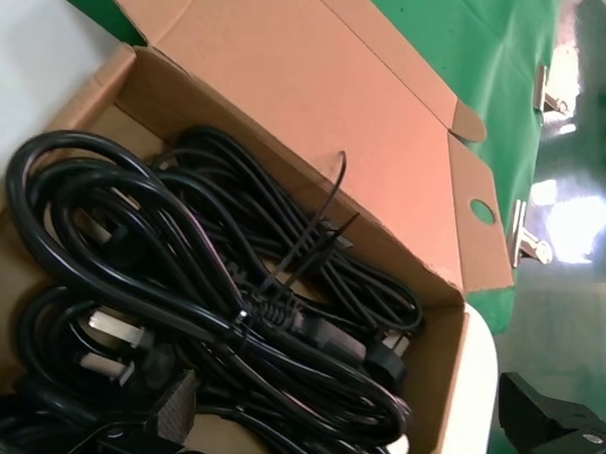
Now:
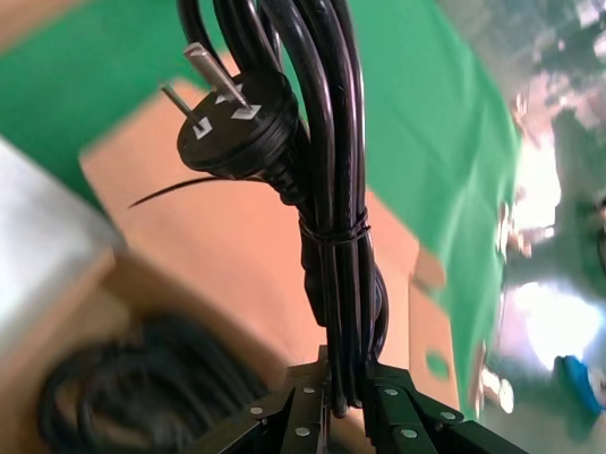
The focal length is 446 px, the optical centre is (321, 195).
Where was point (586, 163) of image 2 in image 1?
out of view
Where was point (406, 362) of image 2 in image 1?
[451, 209]
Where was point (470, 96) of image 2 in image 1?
out of view
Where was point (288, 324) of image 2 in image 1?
[333, 151]
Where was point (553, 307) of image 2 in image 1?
[570, 199]
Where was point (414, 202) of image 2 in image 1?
[450, 53]
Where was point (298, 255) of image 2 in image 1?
[336, 88]
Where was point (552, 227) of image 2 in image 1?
[571, 120]
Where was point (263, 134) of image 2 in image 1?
moved
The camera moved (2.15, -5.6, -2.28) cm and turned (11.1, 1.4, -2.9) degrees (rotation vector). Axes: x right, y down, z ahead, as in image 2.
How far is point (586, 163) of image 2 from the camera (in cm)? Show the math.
Match in image 1: out of view, so can't triangulate
Estimated depth ≈ 354.6 cm
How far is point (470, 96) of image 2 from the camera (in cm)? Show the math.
Match in image 1: out of view, so can't triangulate
Estimated depth ≈ 66.5 cm
